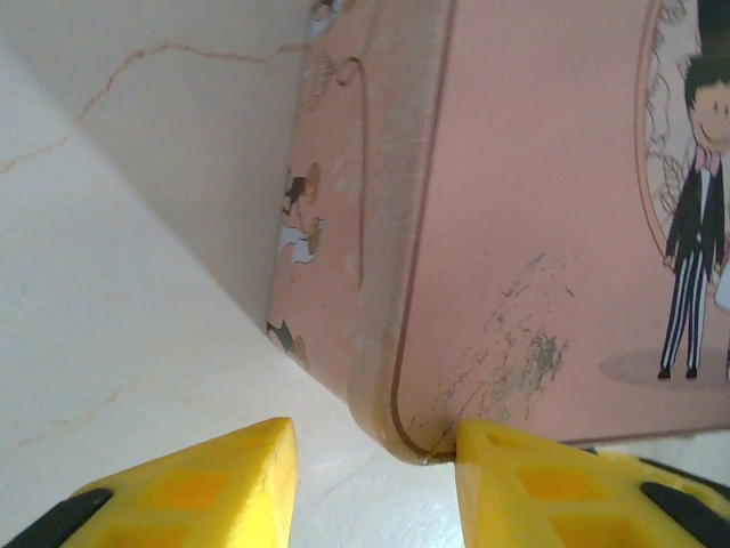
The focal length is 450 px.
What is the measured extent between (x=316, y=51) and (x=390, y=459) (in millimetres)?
159

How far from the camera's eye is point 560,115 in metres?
0.10

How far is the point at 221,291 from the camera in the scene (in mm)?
149

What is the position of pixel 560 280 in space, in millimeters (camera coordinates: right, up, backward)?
(45, -2, -103)

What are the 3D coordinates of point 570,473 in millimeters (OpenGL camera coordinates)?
(32, -31, -69)

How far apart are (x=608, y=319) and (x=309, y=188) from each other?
0.290 ft

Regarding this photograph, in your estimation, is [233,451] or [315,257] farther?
[315,257]

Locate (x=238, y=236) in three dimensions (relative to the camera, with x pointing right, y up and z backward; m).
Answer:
(-0.042, 0.012, -0.150)

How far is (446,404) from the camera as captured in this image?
0.09 meters

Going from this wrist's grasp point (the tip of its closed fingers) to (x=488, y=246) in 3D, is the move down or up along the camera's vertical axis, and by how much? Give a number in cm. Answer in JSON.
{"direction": "up", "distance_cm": 4.1}

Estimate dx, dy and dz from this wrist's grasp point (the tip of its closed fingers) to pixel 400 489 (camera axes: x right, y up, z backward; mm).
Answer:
(14, -58, -99)

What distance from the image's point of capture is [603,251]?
109 millimetres

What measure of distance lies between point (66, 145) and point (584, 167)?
0.451ft

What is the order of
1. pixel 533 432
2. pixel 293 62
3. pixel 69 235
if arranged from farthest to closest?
1. pixel 293 62
2. pixel 69 235
3. pixel 533 432

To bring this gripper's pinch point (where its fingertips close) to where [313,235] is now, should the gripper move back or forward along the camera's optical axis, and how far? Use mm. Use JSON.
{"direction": "forward", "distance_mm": 32}

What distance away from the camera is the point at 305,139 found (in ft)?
0.47

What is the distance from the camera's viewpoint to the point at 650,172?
0.376 ft

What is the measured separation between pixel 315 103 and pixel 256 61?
29 mm

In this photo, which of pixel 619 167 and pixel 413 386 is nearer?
pixel 413 386

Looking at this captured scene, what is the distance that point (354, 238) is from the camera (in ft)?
0.33

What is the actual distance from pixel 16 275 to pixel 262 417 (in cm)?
8.7

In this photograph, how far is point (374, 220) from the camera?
0.09 meters

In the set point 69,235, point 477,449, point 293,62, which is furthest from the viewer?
point 293,62

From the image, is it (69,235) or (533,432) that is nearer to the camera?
(533,432)

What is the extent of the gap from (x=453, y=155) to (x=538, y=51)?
1.25 inches

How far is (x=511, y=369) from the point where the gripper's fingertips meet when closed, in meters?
0.03

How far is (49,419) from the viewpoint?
129 millimetres
